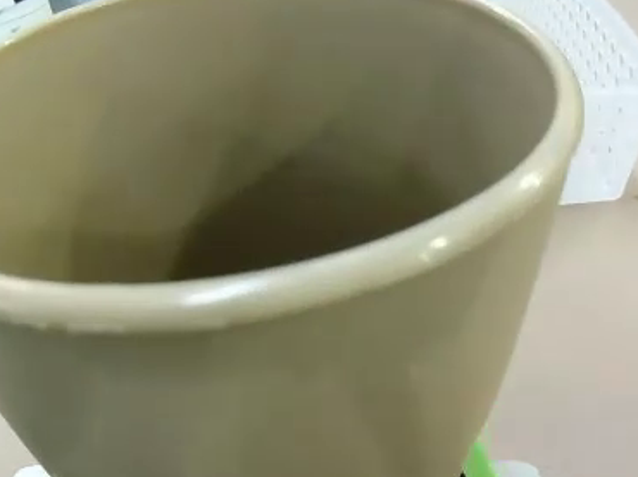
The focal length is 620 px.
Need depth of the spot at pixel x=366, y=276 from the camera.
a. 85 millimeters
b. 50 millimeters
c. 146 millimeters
b
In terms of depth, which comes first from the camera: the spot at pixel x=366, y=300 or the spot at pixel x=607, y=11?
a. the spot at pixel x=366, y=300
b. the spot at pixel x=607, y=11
a
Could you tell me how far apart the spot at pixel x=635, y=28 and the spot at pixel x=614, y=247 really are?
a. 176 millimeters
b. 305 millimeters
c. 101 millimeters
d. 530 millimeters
b
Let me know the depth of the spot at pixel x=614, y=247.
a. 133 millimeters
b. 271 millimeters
b
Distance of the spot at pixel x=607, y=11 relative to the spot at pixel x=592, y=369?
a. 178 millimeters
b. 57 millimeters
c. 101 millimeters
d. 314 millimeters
a
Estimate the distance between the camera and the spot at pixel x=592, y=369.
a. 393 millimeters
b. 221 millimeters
b
